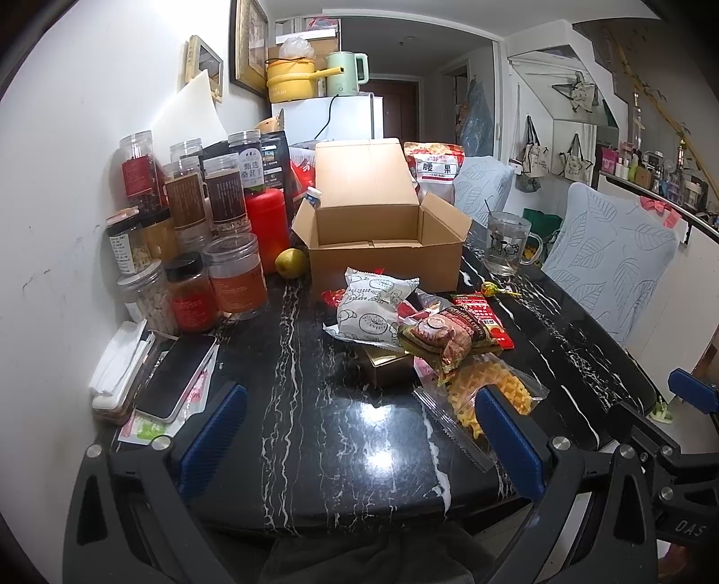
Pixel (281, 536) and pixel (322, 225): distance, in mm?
approx 565 mm
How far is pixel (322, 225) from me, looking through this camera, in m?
About 0.592 m.
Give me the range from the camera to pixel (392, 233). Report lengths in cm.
61.8 cm, roughly.
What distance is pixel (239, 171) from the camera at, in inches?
It's about 14.2 in away.
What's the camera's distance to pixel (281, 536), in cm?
Depth: 16.0 cm.
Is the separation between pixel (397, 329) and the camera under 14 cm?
no
